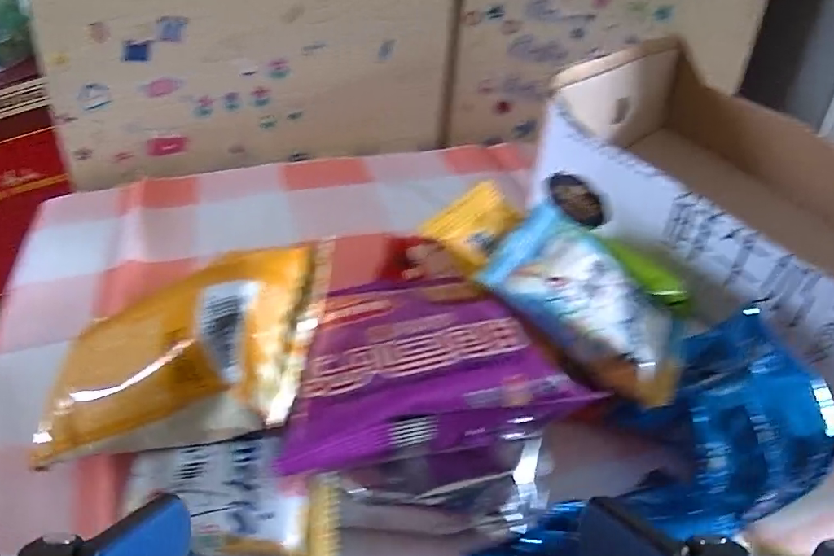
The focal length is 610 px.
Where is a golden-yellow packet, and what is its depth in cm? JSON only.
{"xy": [205, 360], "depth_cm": 17.9}
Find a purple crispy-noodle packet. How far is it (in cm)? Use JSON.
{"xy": [414, 367], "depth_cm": 17.5}
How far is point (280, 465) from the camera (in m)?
0.153
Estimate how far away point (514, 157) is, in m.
0.402
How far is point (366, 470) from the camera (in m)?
0.198
